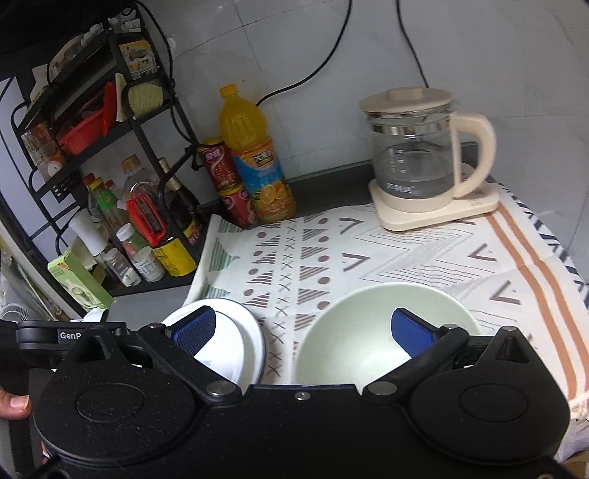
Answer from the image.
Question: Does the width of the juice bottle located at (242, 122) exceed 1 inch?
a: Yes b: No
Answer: a

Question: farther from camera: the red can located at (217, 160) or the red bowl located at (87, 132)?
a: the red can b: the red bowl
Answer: a

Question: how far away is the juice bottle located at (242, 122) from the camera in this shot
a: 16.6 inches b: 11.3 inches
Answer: a

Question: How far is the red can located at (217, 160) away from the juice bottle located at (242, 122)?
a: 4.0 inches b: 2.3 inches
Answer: a

